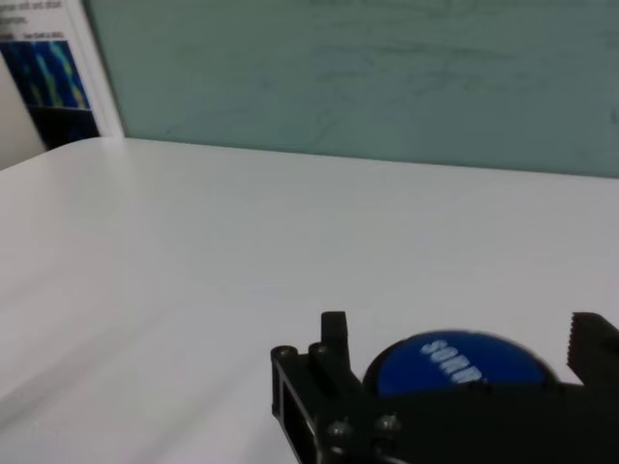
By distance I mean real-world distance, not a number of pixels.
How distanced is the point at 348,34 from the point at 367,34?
0.018 metres

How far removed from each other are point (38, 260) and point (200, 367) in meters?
0.218

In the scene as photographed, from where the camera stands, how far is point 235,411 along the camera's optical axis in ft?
0.936

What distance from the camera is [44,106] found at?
0.791m

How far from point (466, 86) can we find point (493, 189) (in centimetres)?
9.0

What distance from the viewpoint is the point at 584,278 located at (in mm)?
352

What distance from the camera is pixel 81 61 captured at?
0.708m

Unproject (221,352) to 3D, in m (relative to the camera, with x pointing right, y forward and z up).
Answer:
(-0.055, 0.329, -0.063)

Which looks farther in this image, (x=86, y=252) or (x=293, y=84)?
(x=293, y=84)

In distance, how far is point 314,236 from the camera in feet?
1.461

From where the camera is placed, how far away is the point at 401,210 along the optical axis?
466 millimetres

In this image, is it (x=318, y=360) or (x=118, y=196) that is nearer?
(x=318, y=360)

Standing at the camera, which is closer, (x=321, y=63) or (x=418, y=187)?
(x=418, y=187)

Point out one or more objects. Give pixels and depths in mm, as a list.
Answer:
- button [454, 365]: 231 mm
- poster [43, 68]: 753 mm

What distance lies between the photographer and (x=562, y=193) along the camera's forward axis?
1.488 ft

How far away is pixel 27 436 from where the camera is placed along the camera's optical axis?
0.285 meters

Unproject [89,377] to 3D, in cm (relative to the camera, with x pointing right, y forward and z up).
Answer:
(-12.5, 32.2, -7.5)

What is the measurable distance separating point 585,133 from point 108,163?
49.1 centimetres
